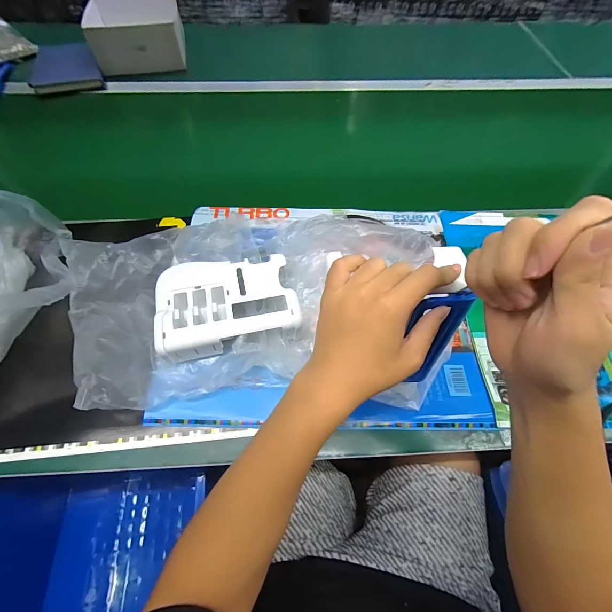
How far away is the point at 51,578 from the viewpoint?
2.126 feet

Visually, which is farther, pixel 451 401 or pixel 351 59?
pixel 351 59

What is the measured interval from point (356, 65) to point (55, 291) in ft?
4.747

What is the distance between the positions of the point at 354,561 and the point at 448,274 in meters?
0.426

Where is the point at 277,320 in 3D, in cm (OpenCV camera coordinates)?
(-3.6, 1.9, 39.3)

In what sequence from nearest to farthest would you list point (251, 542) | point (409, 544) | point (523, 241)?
point (523, 241) < point (251, 542) < point (409, 544)

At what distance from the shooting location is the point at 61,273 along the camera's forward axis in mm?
411

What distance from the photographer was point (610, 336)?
17.0cm

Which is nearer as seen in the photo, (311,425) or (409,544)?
(311,425)

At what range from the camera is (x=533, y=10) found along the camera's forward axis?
5.711 ft

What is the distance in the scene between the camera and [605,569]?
23.6 centimetres

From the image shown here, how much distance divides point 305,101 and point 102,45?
1133 millimetres

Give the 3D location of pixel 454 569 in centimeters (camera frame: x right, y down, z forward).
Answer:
(20.8, 36.9, 43.0)

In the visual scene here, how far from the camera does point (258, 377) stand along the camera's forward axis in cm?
40.6

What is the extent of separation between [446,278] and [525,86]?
0.836 metres

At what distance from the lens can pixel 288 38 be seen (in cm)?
115.9

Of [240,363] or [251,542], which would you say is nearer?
[251,542]

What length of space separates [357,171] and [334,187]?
175 mm

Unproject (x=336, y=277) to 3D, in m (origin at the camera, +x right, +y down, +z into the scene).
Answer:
(0.026, -0.024, 0.264)

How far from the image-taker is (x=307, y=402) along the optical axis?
246 mm

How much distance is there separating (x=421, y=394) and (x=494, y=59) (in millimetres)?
1321

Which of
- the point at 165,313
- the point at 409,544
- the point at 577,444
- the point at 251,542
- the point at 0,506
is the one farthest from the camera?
the point at 0,506

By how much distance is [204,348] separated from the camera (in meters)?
0.383
